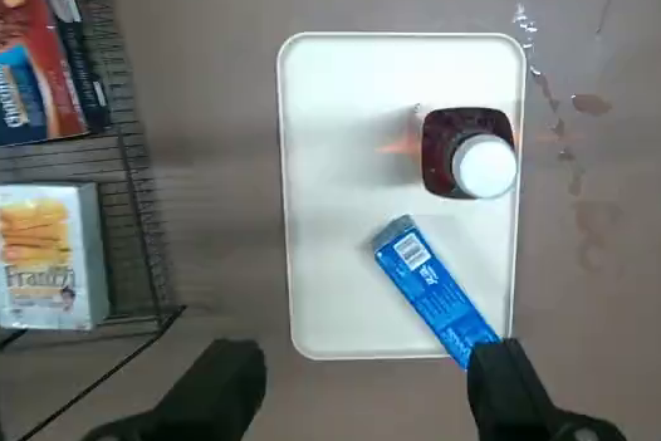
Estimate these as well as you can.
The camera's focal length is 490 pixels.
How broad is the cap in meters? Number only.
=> 0.041
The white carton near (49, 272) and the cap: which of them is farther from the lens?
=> white carton
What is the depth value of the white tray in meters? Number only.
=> 0.526
